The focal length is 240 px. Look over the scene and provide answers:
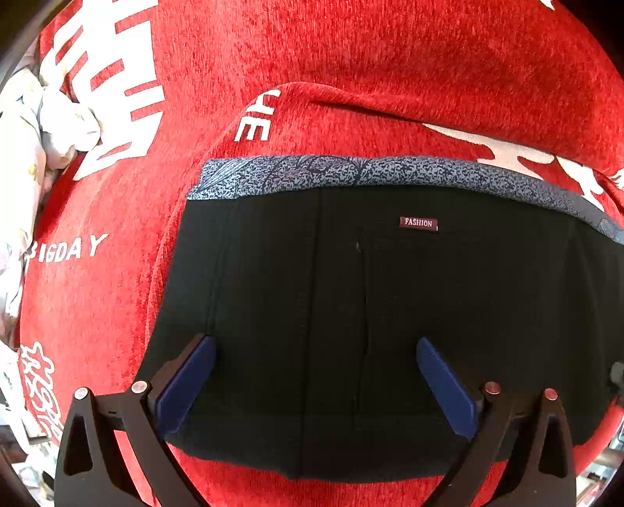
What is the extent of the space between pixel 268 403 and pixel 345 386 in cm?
3.8

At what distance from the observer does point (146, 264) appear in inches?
7.04

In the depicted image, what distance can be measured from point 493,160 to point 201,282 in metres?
0.290

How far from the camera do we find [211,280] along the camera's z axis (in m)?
0.129

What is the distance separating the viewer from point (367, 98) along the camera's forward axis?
7.82 inches

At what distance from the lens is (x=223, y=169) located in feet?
0.512

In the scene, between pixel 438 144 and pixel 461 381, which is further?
pixel 438 144

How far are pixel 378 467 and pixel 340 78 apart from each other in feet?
0.993

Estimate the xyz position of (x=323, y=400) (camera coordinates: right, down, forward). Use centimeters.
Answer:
(0.4, 6.2, 9.9)

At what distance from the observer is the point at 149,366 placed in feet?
0.360

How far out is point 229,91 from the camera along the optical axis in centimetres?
21.6

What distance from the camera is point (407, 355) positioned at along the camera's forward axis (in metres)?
0.106

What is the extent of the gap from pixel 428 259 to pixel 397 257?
17mm

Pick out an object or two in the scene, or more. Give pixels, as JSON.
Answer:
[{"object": "crumpled pale floral cloth", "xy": [23, 164]}, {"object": "red printed blanket", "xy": [351, 58]}]

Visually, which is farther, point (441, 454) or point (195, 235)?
point (195, 235)

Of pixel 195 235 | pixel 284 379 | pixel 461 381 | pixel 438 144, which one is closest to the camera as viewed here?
pixel 461 381

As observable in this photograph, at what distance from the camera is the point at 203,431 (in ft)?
0.308

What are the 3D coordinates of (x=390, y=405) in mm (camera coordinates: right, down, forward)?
(36, 65, 95)
